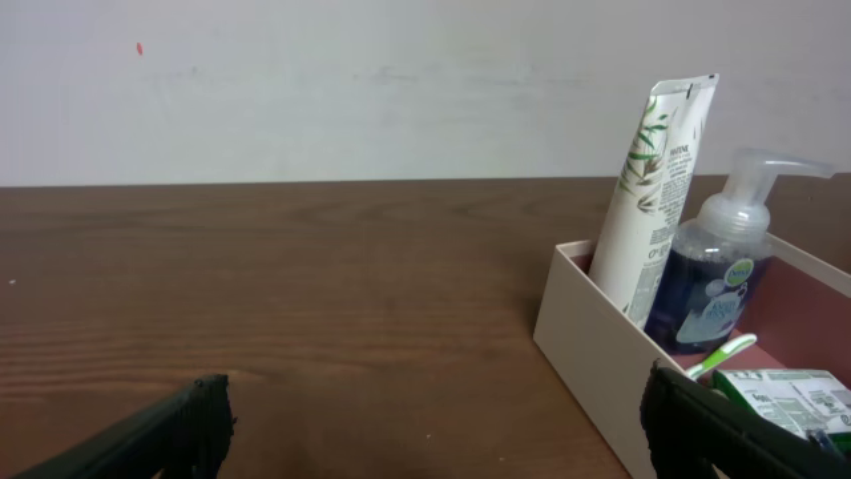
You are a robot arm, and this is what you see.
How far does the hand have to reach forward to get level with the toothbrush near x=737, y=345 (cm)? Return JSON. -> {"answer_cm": 21.1}
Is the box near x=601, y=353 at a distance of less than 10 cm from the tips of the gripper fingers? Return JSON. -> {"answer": false}
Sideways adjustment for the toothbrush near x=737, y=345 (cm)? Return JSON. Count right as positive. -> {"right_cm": 25.7}
